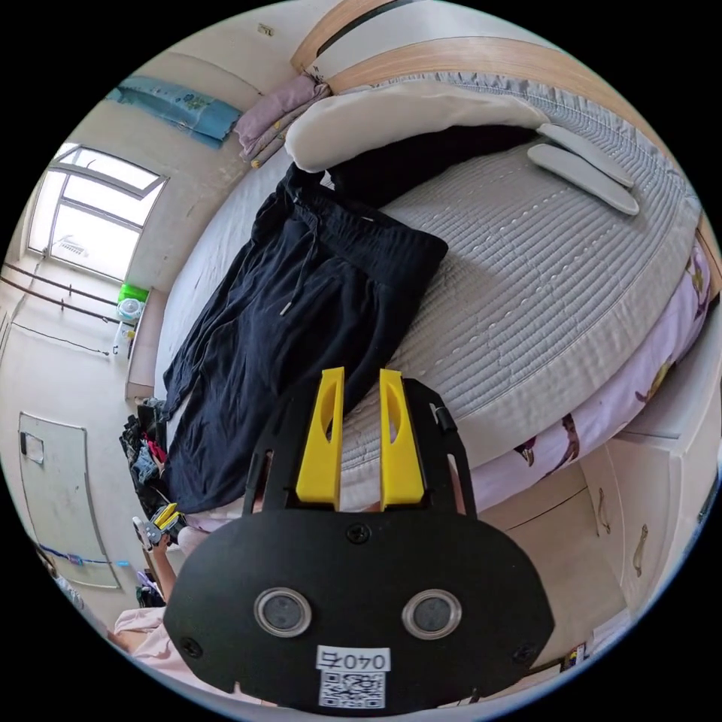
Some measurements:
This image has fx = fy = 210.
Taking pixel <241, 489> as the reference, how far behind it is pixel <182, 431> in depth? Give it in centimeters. 18.2 centimeters.
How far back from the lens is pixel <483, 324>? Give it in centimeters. 16.4 centimeters.
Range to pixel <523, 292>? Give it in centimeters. 14.6 centimeters.
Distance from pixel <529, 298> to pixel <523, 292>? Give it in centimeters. 0.7 centimeters.
